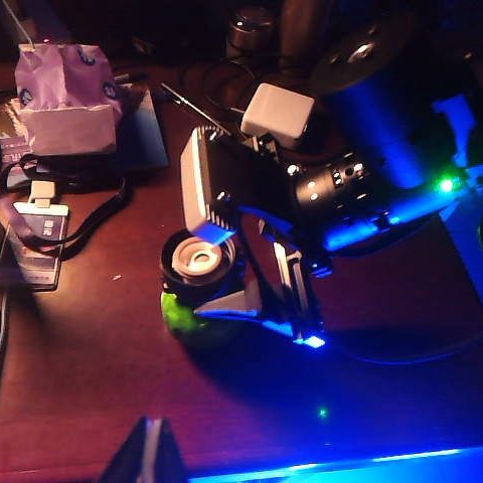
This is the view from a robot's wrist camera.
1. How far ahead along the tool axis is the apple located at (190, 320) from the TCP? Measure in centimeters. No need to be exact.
24 centimeters
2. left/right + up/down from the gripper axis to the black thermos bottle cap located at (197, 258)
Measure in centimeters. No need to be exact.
right 1 centimeter / down 11 centimeters
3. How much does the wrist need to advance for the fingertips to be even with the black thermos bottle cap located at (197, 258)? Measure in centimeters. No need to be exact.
25 centimeters
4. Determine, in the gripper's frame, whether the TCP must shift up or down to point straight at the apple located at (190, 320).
down
